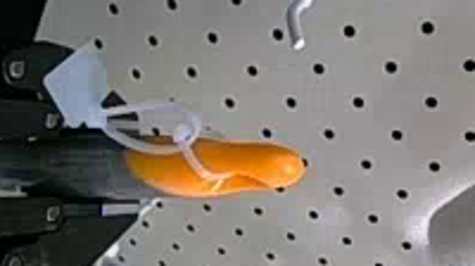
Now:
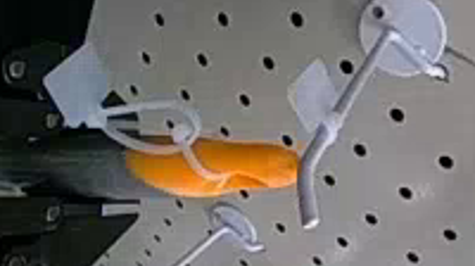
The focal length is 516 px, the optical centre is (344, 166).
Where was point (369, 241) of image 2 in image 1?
[327, 156]
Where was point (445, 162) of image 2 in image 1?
[390, 67]
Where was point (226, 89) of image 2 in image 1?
[194, 29]
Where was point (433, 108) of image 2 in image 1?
[379, 20]
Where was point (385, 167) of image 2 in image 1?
[341, 81]
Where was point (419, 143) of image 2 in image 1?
[368, 54]
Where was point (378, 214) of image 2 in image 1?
[335, 128]
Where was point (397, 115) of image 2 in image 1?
[349, 31]
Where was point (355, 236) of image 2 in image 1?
[314, 154]
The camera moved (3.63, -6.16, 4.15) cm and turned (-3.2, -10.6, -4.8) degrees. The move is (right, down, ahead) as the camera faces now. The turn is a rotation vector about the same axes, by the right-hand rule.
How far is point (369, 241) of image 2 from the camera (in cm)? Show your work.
Same point in image 1: (327, 156)
Lens distortion: small
Corrected for the turn = (327, 156) rotated by (3.2, 10.6, 4.8) degrees = (425, 129)
Parallax in y = 129 − 241 = -112 px
Pixels from centre = 129 − 166 = -37 px
Depth = (focal length × move down − pixels from centre × move ahead) / parallax = (516 × (-6.16) − (-37) × 4.15) / (-112) = (-3178.56 − (-153.55)) / (-112) = -3025.01 / (-112) = 27.0 cm
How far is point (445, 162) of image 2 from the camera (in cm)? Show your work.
Same point in image 1: (390, 67)
Lens distortion: small
Corrected for the turn = (390, 67) rotated by (3.2, 10.6, 4.8) degrees = (500, 41)
Parallax in y = 41 − 162 = -121 px
Pixels from centre = 41 − 166 = -125 px
Depth = (focal length × move down − pixels from centre × move ahead) / parallax = (516 × (-6.16) − (-125) × 4.15) / (-121) = (-3178.56 − (-518.75)) / (-121) = -2659.81 / (-121) = 22.0 cm
